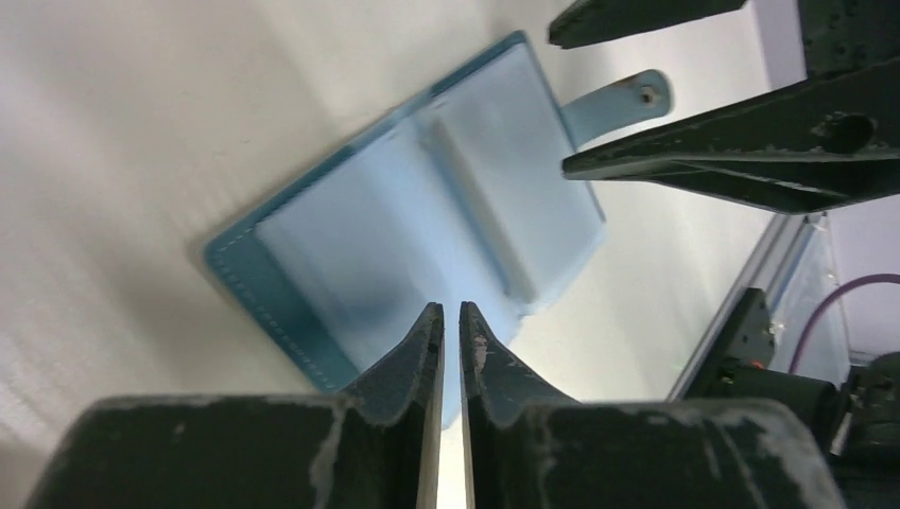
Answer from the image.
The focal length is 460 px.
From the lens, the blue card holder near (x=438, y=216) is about 167 mm away.
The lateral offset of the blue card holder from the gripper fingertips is 5 mm to the left.
